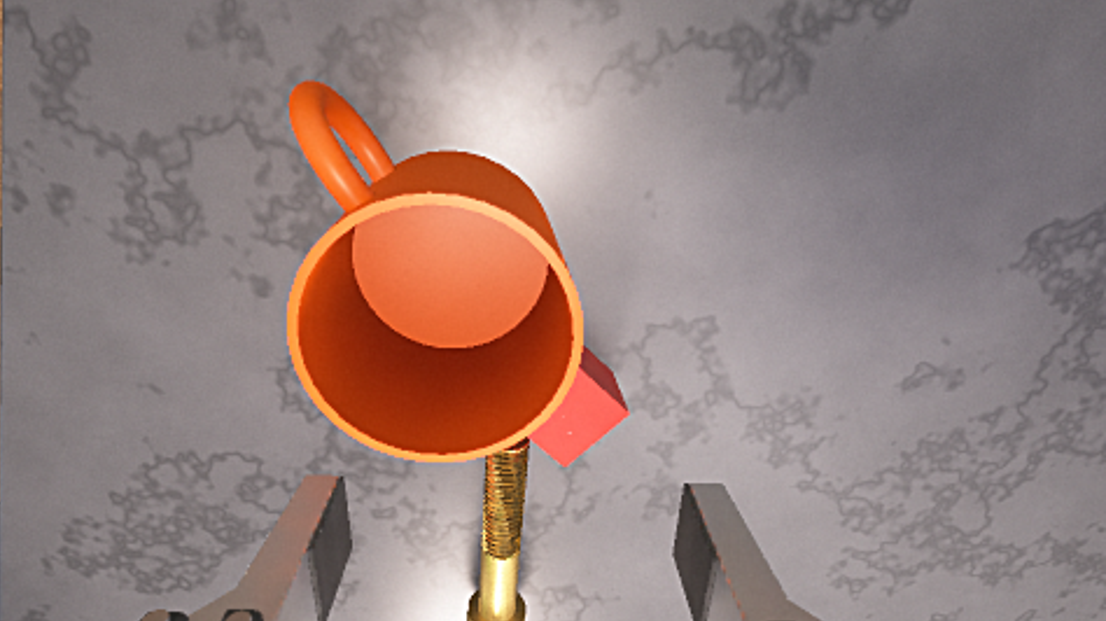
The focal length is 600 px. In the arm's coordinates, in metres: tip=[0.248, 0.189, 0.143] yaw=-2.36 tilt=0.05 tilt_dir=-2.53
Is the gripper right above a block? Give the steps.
Block: pixel (582, 412)
Where the gripper would land: (501, 330)
Error right in the picture ~ 0.032 m
Error up in the picture ~ -0.022 m
Picture right, in the arm's axes = (cos(yaw), sin(yaw)) = (cos(-2.36), sin(-2.36)) = (-0.710, -0.704)
Picture up, in the arm's axes = (-sin(yaw), cos(yaw)) = (0.704, -0.710)
Move = error right * picture right + error up * picture up = 0.032 * (-0.710, -0.704) + (-0.022) * (0.704, -0.710) = (-0.038, -0.007) m
Goal = tip + move = (0.248, 0.189) + (-0.038, -0.007) = (0.210, 0.182) m
Distance to move = sqrt((-0.038)**2 + (-0.007)**2) = 0.039 m
Lined up (within 0.02 m)? 0.039 >= 0.02, so no
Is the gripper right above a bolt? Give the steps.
Bolt: pixel (500, 554)
Where the gripper would land: (501, 330)
Error right in the picture ~ -0.001 m
Error up in the picture ~ -0.109 m
Picture right, in the arm's axes = (cos(yaw), sin(yaw)) = (cos(-2.36), sin(-2.36)) = (-0.710, -0.704)
Picture up, in the arm's axes = (-sin(yaw), cos(yaw)) = (0.704, -0.710)
Move = error right * picture right + error up * picture up = -0.001 * (-0.710, -0.704) + (-0.109) * (0.704, -0.710) = (-0.076, 0.078) m
Goal = tip + move = (0.248, 0.189) + (-0.076, 0.078) = (0.172, 0.267) m
Distance to move = sqrt((-0.076)**2 + 0.078**2) = 0.109 m
Lined up (within 0.02 m)? 0.109 >= 0.02, so no
